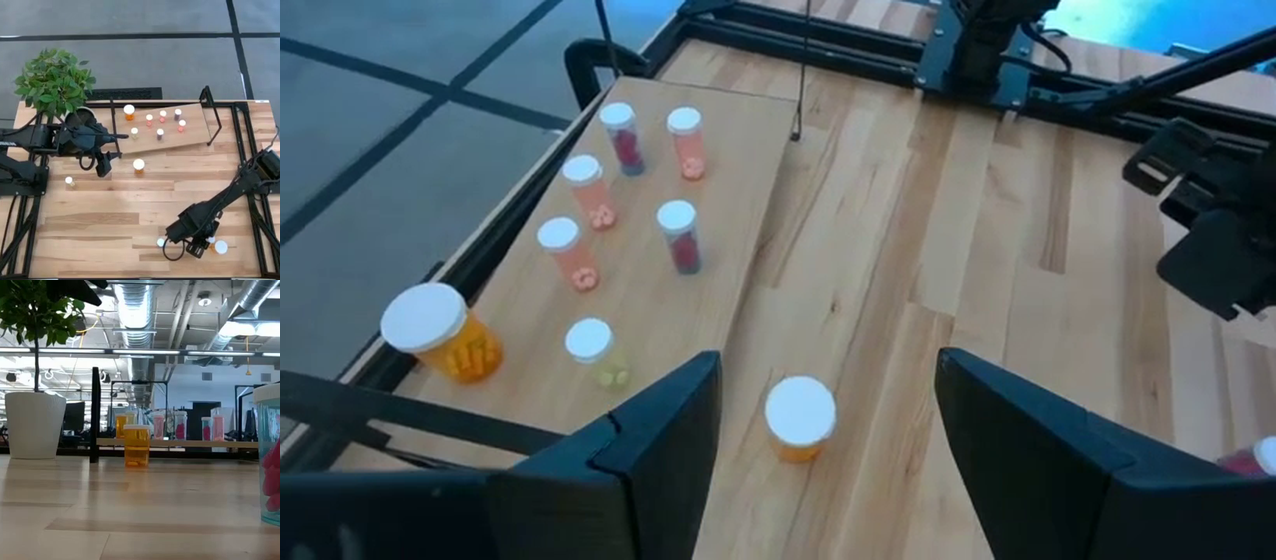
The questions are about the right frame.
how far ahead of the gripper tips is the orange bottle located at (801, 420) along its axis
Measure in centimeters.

about 17.3 centimeters

